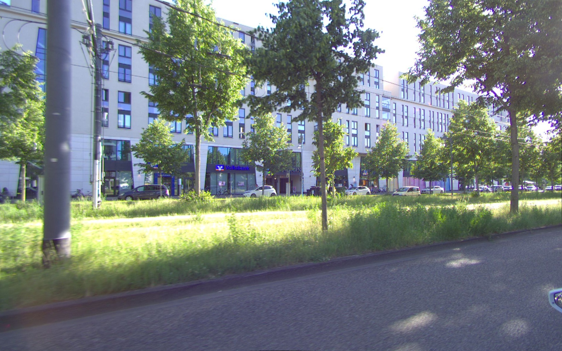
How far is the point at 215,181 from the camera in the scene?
41939mm

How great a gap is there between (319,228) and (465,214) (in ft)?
14.9

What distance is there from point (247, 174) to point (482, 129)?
30.6 m

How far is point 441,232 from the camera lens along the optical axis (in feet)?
23.1

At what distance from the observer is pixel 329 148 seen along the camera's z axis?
2072 centimetres

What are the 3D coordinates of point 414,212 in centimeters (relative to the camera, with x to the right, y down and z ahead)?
(336, 87, 738)

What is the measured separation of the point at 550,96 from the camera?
449 inches

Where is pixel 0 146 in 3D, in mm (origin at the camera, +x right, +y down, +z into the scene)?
(-19133, -2051, 19533)

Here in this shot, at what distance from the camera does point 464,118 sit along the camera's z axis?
32.0m

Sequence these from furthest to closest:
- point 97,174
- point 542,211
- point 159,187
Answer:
point 159,187 → point 97,174 → point 542,211

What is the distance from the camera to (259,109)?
6186 mm

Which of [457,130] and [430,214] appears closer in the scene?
[430,214]

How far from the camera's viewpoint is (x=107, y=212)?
40.4ft

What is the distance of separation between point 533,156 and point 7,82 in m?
54.2

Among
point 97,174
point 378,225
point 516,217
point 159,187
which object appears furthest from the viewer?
point 159,187

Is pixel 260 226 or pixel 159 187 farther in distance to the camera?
pixel 159 187

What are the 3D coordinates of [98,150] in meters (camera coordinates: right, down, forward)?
(-8.78, -1.24, 13.69)

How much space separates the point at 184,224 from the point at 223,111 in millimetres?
10073

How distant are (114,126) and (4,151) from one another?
1657 centimetres

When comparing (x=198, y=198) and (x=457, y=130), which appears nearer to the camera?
(x=198, y=198)

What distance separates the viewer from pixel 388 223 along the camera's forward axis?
5899 millimetres

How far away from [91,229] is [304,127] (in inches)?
1745

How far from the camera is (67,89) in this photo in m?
4.37
